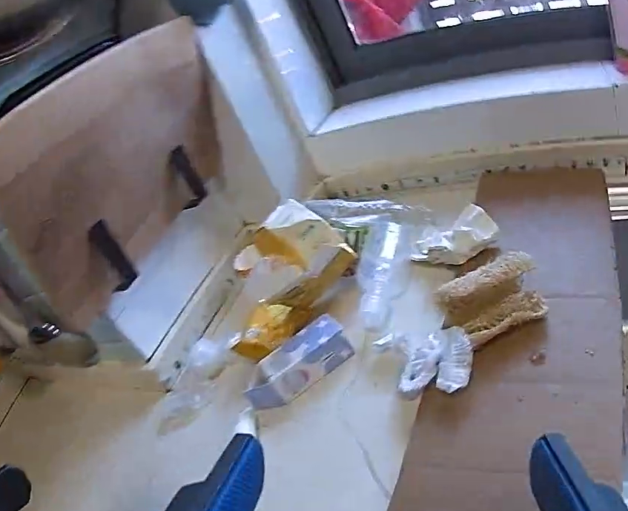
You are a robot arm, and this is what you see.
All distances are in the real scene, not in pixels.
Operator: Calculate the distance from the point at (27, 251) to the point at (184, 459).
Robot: 249mm
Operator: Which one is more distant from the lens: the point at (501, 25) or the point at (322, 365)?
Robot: the point at (501, 25)
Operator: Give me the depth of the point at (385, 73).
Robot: 662mm
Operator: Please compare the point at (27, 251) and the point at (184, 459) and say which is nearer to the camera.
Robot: the point at (27, 251)
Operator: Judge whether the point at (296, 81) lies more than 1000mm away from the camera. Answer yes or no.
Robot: no
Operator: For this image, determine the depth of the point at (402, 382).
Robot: 339mm
